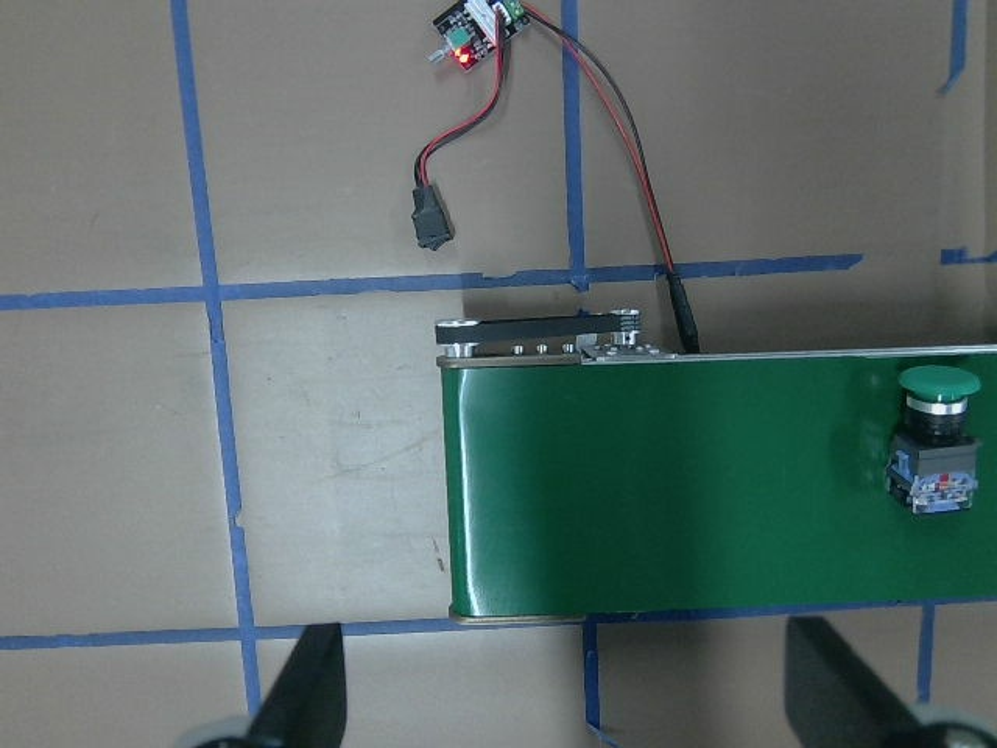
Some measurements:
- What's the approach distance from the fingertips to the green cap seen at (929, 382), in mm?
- 239 mm
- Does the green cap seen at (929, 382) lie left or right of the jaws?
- Right
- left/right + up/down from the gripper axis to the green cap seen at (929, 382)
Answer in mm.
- Right by 218 mm / up by 28 mm
